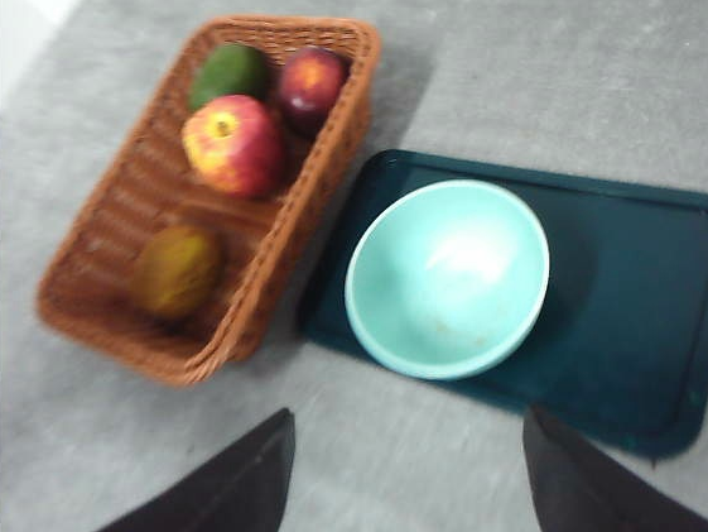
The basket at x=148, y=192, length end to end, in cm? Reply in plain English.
At its longest, the basket at x=148, y=192 measures roughly 29.1 cm.
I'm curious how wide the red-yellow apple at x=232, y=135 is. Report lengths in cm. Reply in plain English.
Edge to edge, the red-yellow apple at x=232, y=135 spans 6.8 cm.
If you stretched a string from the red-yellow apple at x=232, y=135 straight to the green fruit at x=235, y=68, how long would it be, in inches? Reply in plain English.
distance from the red-yellow apple at x=232, y=135 to the green fruit at x=235, y=68 is roughly 3.0 in
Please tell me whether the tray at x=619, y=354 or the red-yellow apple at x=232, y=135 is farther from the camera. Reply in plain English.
Between the tray at x=619, y=354 and the red-yellow apple at x=232, y=135, the one lying at greater depth is the red-yellow apple.
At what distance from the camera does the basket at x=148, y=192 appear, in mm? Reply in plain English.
The camera is separated from the basket at x=148, y=192 by 474 mm.
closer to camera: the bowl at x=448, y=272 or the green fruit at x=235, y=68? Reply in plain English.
Weighing the bowl at x=448, y=272 against the green fruit at x=235, y=68 for camera distance, the nearer is the bowl.
